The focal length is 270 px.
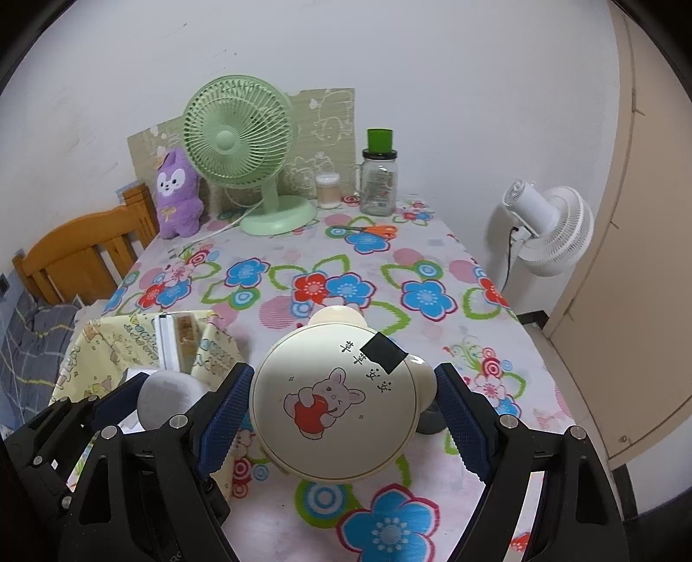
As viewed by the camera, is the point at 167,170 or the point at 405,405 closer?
the point at 405,405

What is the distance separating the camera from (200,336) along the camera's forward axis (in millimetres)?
220

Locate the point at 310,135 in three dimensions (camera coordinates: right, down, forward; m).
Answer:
(-0.079, -0.379, 0.544)

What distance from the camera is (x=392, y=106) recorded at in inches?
20.07

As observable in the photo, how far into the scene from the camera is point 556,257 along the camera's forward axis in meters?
0.513

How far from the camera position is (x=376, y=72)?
0.448m

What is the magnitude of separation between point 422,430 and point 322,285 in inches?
9.59

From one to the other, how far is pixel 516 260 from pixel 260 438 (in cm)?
109.1

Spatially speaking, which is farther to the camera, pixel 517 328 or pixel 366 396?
pixel 517 328

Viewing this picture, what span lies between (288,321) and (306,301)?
0.146 ft

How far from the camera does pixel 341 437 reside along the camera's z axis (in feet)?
0.319

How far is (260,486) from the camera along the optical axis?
187mm

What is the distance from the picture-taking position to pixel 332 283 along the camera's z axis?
393mm

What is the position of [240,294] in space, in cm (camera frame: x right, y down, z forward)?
(-15.5, -0.2, 37.9)

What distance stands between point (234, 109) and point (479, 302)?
47.4cm

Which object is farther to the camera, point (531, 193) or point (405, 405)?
point (531, 193)

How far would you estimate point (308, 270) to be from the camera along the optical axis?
16.49 inches

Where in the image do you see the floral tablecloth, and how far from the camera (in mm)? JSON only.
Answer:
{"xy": [389, 276], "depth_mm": 397}
